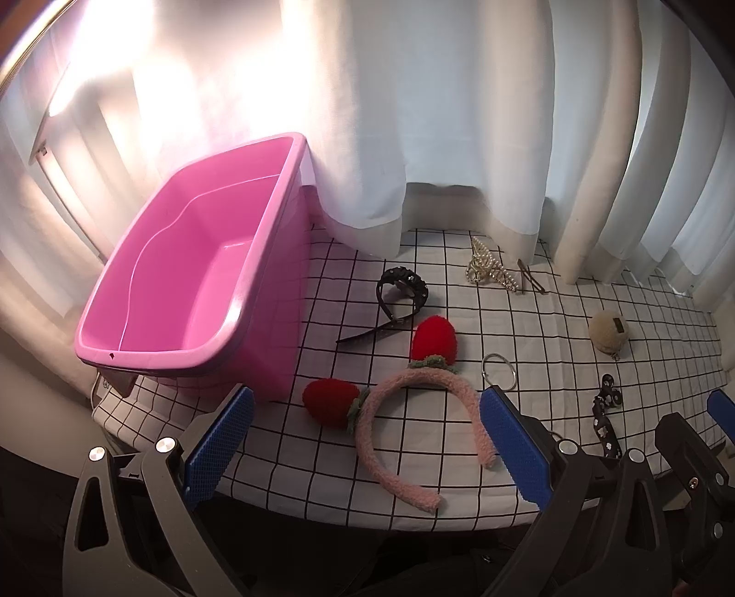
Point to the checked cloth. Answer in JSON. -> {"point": [551, 321]}
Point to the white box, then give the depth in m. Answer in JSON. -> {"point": null, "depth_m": null}
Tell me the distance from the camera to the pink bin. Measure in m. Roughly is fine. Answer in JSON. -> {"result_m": 0.42}
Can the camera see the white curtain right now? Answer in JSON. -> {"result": true}
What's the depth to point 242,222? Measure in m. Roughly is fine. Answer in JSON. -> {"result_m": 0.46}
